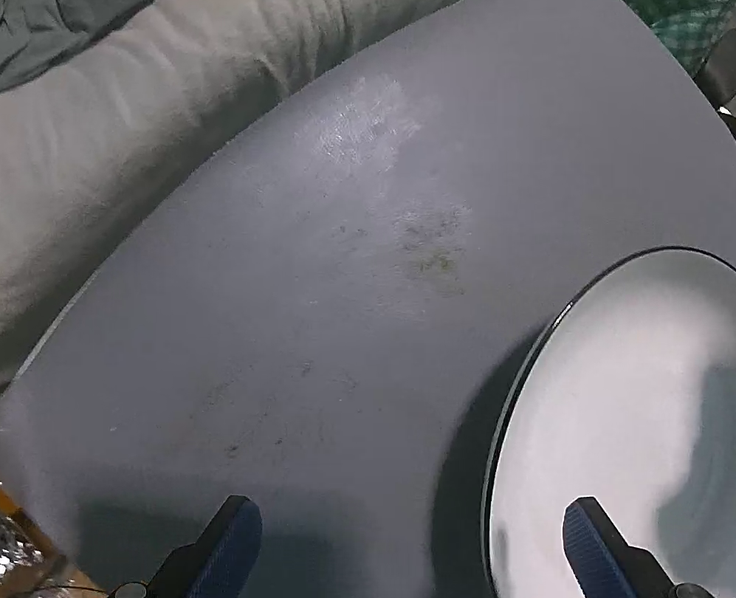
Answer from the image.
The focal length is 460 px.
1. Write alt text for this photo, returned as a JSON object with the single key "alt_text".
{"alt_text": "View from above of a smudged grey table with a dark-rimmed white plate at the right, pale fabric at the upper left, and two gripper fingers at the bottom."}
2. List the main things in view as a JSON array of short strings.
["grey table with smudges", "white plate with dark rim", "pale fabric-covered surface", "dark grey cloth", "green checked fabric", "shiny crinkled material", "two gripper fingers"]
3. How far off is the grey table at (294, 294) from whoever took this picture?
5.5 inches
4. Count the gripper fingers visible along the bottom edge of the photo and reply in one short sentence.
Two gripper fingers are visible.
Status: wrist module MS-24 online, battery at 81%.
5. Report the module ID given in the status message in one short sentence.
The module ID is MS-24.
